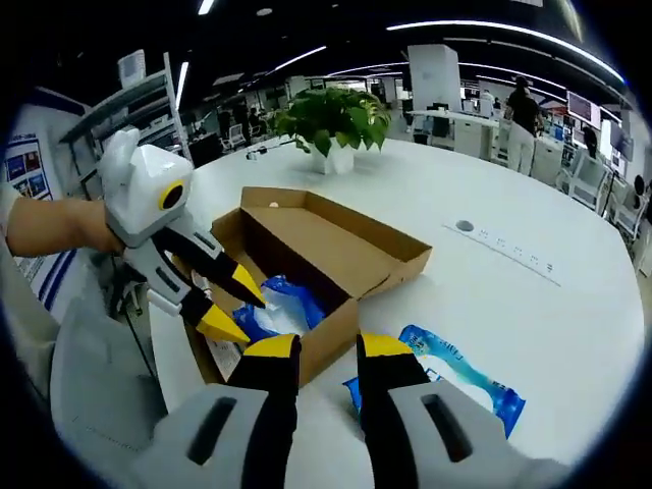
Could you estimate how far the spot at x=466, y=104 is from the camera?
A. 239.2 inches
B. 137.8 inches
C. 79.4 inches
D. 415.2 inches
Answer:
B
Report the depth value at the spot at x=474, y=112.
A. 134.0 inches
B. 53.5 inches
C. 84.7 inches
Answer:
A
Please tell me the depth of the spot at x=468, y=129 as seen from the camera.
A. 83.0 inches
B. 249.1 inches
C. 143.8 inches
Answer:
A
